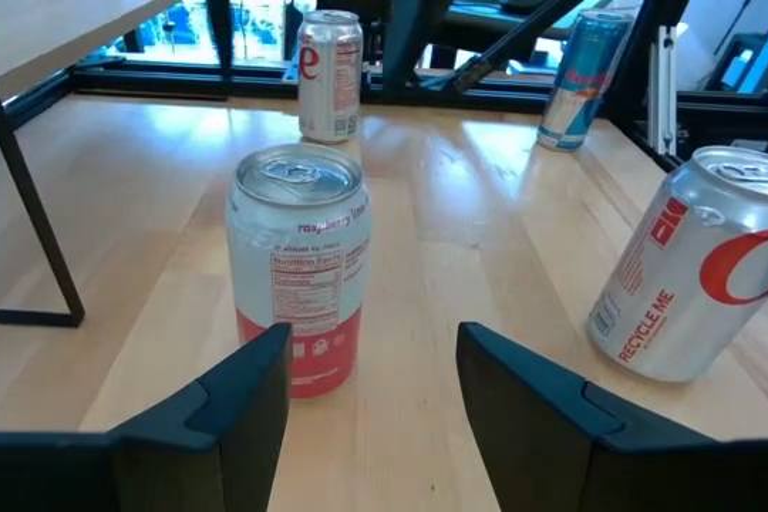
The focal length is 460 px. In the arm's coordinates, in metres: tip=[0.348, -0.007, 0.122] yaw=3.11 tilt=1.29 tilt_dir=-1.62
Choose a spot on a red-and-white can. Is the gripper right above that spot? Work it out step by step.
Red-and-white can: pixel (330, 34)
Where the gripper would land: below the picture
Error right in the picture ≈ -0.011 m
Error up in the picture ≈ 0.396 m
Picture right, in the arm's axes = (cos(yaw), sin(yaw)) = (cos(3.11), sin(3.11)) = (-1.000, 0.032)
Picture up, in the arm's axes = (-sin(yaw), cos(yaw)) = (-0.032, -1.000)
Move = error right × picture right + error up × picture up = -0.011 × (-1.000, 0.032) + 0.396 × (-0.032, -1.000) = (-0.002, -0.396) m
New position = tip + move = (0.348, -0.007) + (-0.002, -0.396) = (0.346, -0.403) m
Distance to move = √((-0.002)² + (-0.396)²) = 0.396 m
Lined up (within 0.02 m)? 0.396 ≥ 0.02, so no
